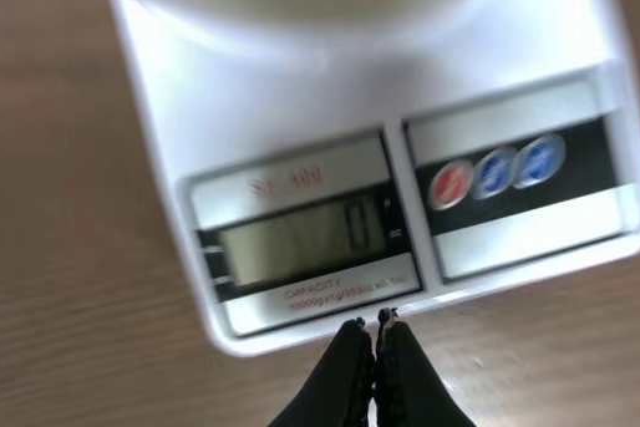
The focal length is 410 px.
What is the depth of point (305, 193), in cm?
13.1
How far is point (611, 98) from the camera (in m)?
0.133
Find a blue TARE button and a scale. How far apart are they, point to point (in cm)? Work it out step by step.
Blue TARE button: pixel (541, 157), depth ≈ 13.3 cm
Scale: pixel (394, 121), depth ≈ 13.1 cm
Gap in the image plane ≈ 5.0 cm
Depth gap = 13.3 - 13.1 = 0.2 cm
Straight-line distance = √(gap in the image plane² + depth gap²) = √(5.0² + 0.2²) = 5.0 cm
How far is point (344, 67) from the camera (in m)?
0.132
